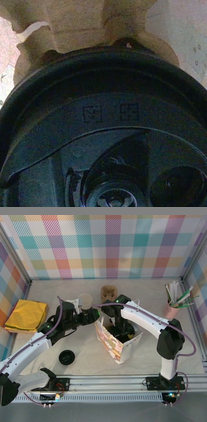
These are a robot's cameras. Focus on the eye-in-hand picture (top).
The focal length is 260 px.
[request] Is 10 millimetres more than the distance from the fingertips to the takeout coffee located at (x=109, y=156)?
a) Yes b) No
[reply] b) No
